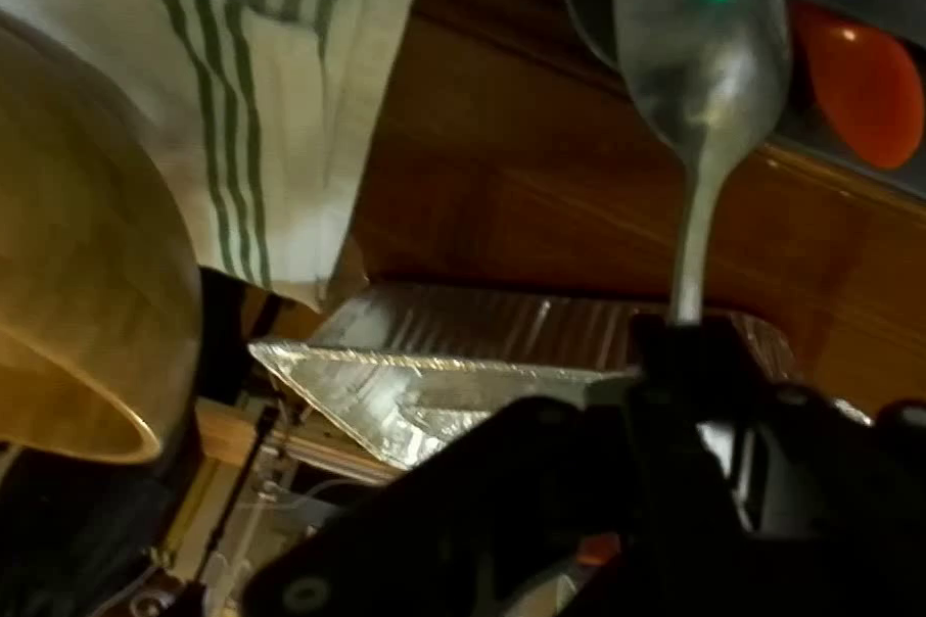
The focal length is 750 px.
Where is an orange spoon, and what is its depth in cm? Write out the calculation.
Location: (867, 91)
Edges: (811, 95), (914, 63)
Size in the image = sqrt((914 - 811)**2 + (95 - 63)**2) = 108 px
Real size ~ 3.3 cm
Depth = focal length * real size / size in the image = 750 * 3.3 / 108 = 22.9 cm
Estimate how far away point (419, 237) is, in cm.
40.2
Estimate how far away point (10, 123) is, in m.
0.245
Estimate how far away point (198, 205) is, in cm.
40.4
